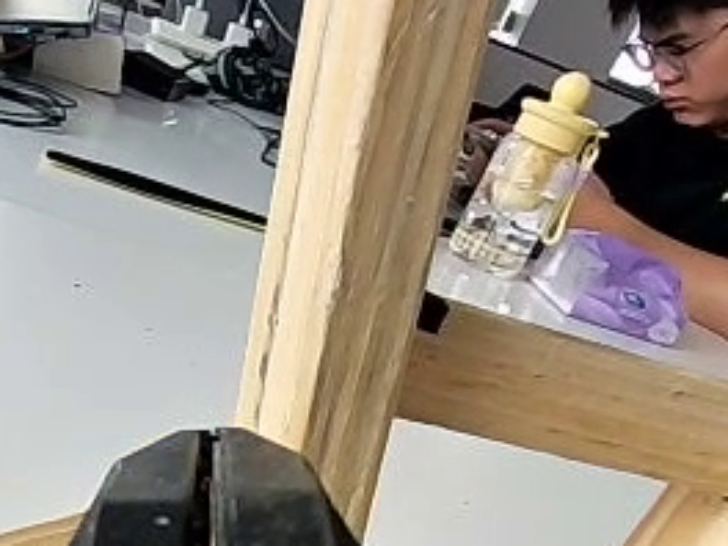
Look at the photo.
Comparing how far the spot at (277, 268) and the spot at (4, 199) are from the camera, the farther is the spot at (4, 199).
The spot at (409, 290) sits 14.4 centimeters from the camera.
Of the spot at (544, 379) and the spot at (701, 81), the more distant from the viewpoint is the spot at (701, 81).
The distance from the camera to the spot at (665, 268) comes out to 89.2 centimeters.
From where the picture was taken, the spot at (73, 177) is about 59.3 centimeters away.
